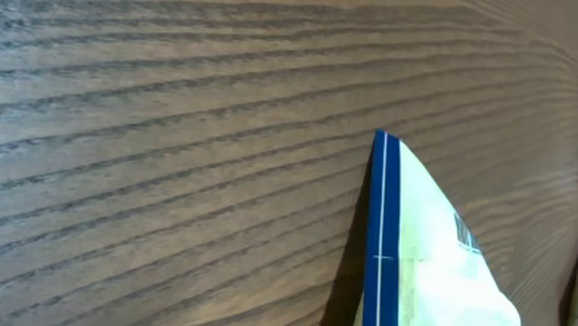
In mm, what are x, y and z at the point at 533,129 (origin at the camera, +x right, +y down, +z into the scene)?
(209, -29, 397)

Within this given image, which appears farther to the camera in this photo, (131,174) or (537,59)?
(537,59)

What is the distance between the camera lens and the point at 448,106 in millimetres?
273

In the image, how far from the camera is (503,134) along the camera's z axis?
0.342 m

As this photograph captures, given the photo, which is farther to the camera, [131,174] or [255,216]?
[255,216]

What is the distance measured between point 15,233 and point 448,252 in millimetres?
160

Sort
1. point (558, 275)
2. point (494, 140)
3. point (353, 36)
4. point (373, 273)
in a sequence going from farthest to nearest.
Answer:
point (558, 275) → point (494, 140) → point (353, 36) → point (373, 273)

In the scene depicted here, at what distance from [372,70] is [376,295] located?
98mm

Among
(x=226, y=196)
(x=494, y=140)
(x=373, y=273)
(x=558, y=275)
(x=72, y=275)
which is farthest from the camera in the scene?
(x=558, y=275)

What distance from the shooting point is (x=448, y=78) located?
0.898 ft

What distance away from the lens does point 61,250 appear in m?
0.113

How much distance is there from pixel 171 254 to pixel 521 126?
32.8cm

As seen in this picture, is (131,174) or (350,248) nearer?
(131,174)

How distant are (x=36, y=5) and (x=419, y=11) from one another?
188 millimetres

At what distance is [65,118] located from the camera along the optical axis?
0.380 feet

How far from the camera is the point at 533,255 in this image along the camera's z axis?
1.282ft

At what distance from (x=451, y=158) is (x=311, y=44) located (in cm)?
13.1

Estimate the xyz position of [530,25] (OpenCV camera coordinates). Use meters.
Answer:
(0.205, -0.116, 0.398)

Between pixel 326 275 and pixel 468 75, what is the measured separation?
0.578 ft

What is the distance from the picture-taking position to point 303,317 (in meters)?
0.173

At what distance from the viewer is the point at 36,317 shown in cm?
10.9

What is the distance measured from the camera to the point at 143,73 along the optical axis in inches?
5.18

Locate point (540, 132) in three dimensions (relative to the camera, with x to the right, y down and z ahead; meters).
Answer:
(0.224, -0.028, 0.412)
